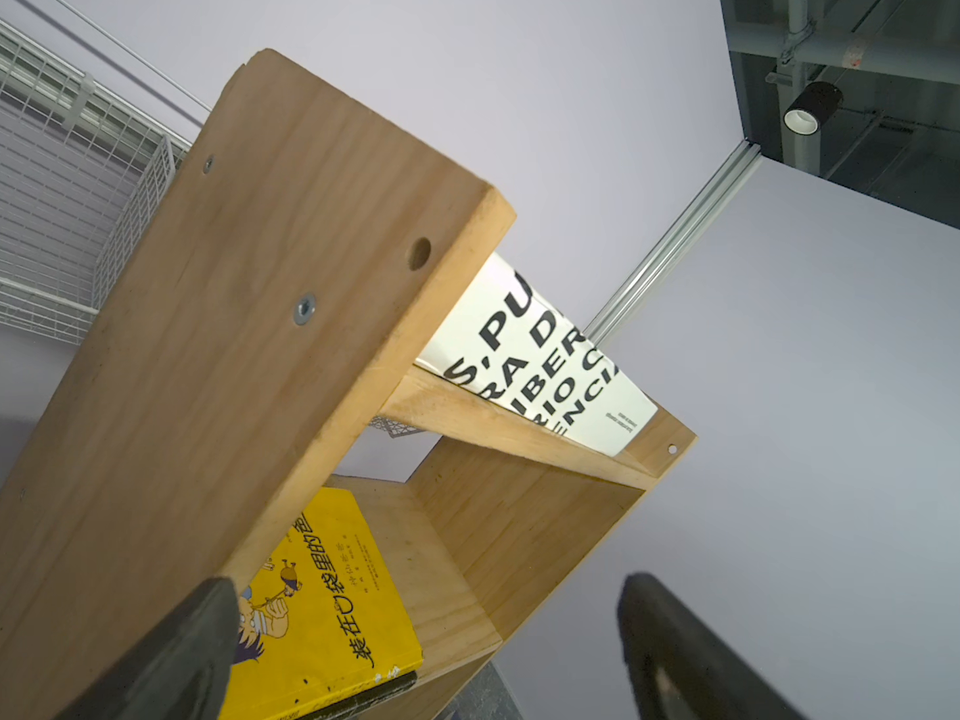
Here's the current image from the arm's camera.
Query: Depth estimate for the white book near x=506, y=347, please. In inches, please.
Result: 6.0
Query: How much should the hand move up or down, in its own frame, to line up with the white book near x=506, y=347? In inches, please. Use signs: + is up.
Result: 0.8
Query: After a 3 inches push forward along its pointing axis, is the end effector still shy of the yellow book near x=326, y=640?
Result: Yes.
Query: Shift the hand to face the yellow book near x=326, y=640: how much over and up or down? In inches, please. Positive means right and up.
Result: -2.2, -7.4
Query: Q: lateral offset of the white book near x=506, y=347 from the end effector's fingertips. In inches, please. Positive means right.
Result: 1.2
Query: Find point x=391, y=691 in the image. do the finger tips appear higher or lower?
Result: Higher.
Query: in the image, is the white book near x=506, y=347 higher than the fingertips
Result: Yes.
